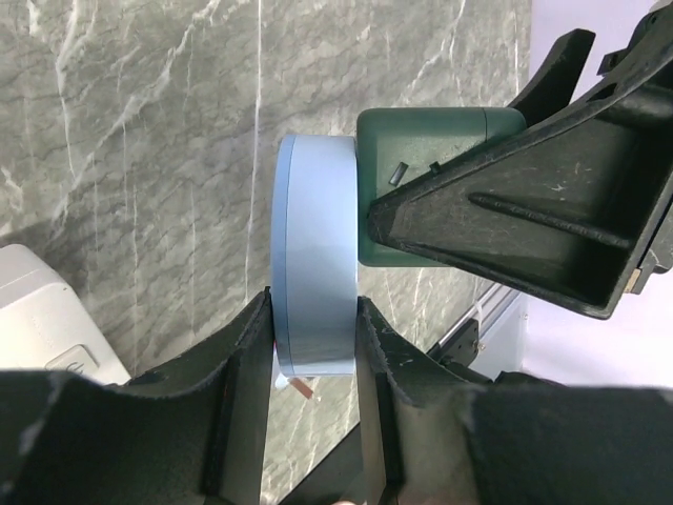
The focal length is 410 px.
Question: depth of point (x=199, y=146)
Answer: About 23.8 centimetres from the camera.

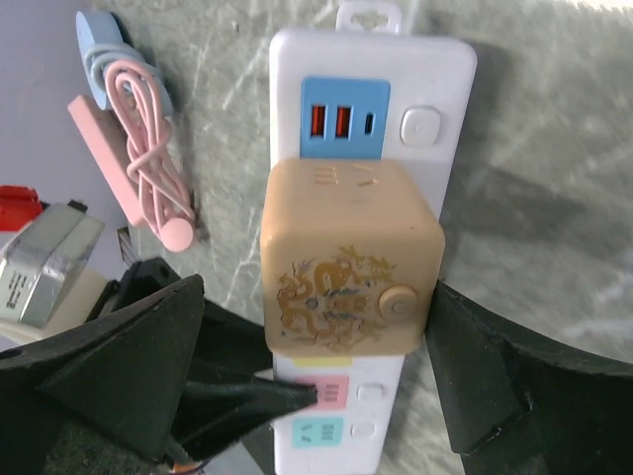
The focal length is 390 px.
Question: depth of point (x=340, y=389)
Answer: About 23.5 centimetres from the camera.

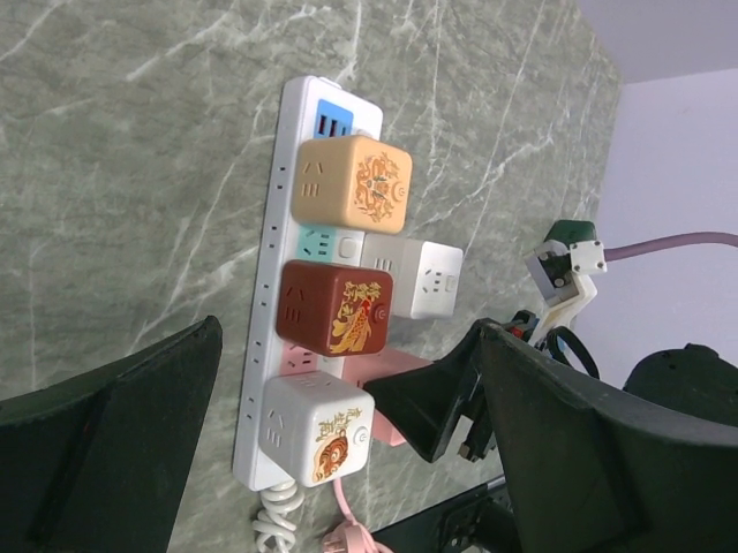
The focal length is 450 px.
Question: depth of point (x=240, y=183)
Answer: About 31.4 centimetres from the camera.

